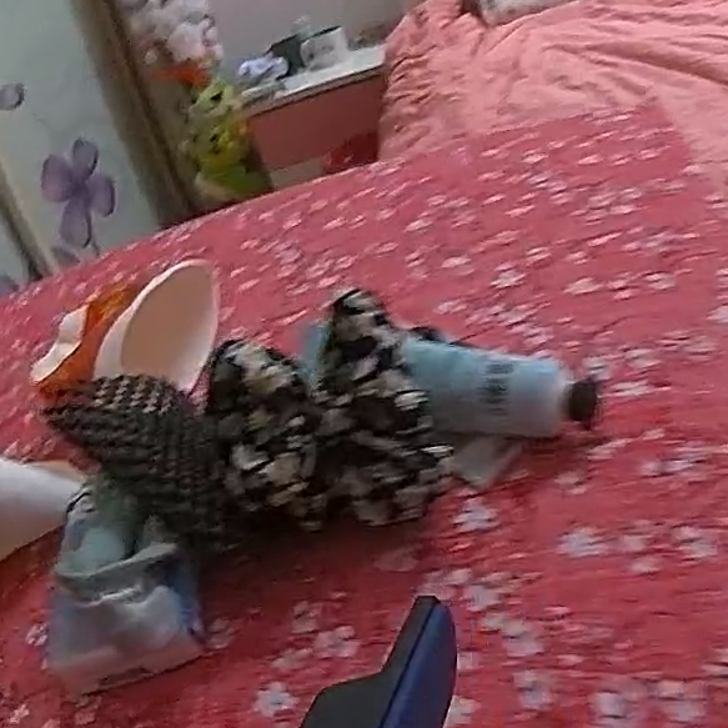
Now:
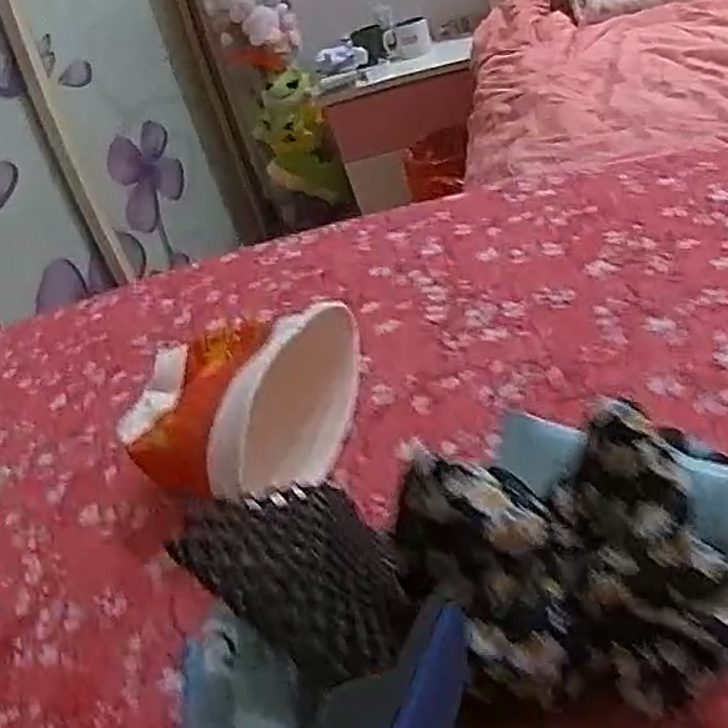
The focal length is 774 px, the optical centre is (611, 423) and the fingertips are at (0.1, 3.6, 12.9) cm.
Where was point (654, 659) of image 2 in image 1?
[375, 479]
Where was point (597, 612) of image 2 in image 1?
[331, 441]
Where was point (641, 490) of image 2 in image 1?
[361, 349]
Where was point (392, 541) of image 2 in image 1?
[205, 412]
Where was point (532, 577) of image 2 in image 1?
[286, 416]
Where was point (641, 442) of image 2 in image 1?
[360, 314]
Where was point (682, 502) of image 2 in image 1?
[388, 353]
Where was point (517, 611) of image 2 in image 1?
[272, 440]
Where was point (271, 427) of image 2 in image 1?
[142, 356]
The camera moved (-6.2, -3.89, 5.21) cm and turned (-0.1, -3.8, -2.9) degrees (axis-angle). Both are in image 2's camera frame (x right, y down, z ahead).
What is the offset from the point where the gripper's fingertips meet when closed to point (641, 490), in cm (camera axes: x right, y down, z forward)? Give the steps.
Same point in image 1: (361, 349)
Lens distortion: small
With the camera's turn undone = (361, 349) rotated by (0.1, 3.8, 2.9) degrees = (421, 338)
Parallax in x = 421 − 641 = -220 px
Pixels from centre = 421 − 611 = -190 px
Depth = (focal length × move right − pixels from centre × move ahead) / parallax = (774 × (-6.2) − (-190) × 5.21) / (-220) = (-4798.8 − (-989.9)) / (-220) = -3808.9 / (-220) = 17.3 cm
Right of the camera = (x − centre x) × depth / focal length = (641 − 611) × 17.3 / 774 = 0.7 cm
Down from the camera = (y − centre y) × depth / focal length = (490 − 423) × 17.3 / 774 = 1.5 cm
From the fingertips = (right, down, depth) − fingertips = (0.7, 1.5, 17.3) − (0.1, 3.6, 12.9) = (0.6, -2.1, 4.4) cm
Between the fingers? no
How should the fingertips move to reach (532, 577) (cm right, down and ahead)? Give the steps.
Same point in image 1: (286, 416)
Lens distortion: too large to triangulate
Estimated depth ≈ 15.7 cm
Right of the camera = (x − centre x) × depth / focal length = (532 − 611) × 15.7 / 774 = -1.6 cm
Down from the camera = (y − centre y) × depth / focal length = (577 − 423) × 15.7 / 774 = 3.1 cm
From the fingertips = (right, down, depth) − fingertips = (-1.6, 3.1, 15.7) − (0.1, 3.6, 12.9) = (-1.7, -0.5, 2.8) cm
Between the fingers? no
